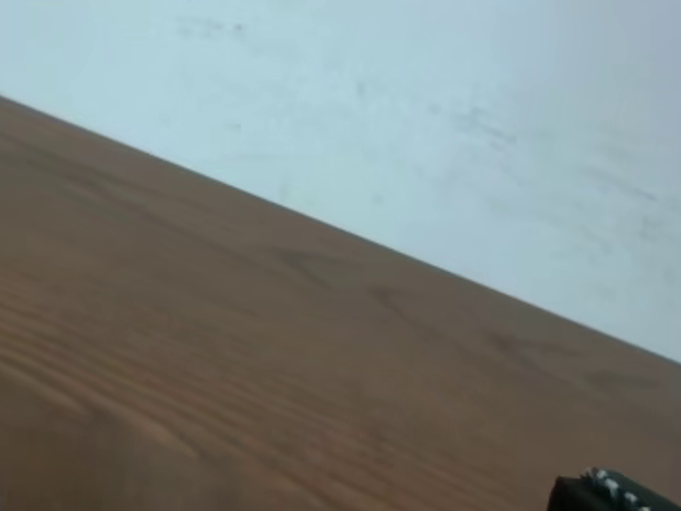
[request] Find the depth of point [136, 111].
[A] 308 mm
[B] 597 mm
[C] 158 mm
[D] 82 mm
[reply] B
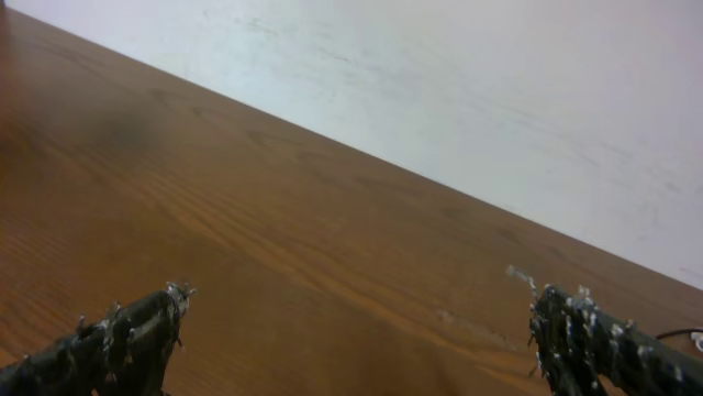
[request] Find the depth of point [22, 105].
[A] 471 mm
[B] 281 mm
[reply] A
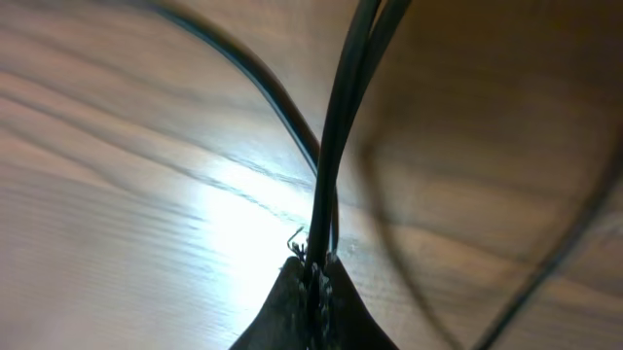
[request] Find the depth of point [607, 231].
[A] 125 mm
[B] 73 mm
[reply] A
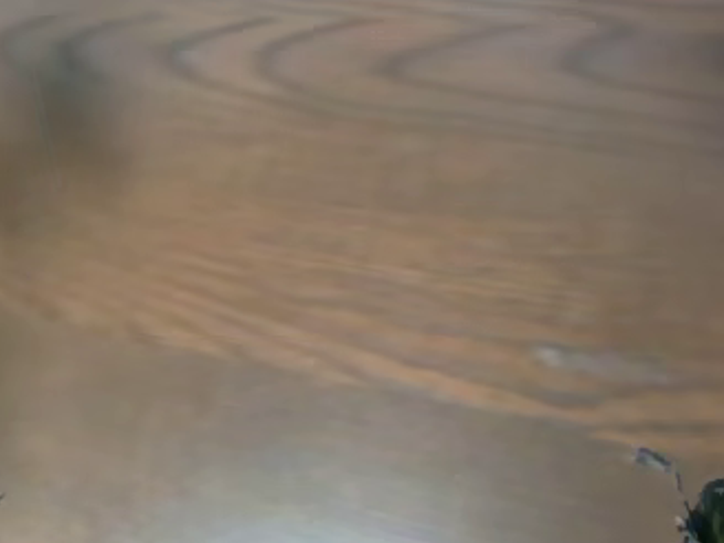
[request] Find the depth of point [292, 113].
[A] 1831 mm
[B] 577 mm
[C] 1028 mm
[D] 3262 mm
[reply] B
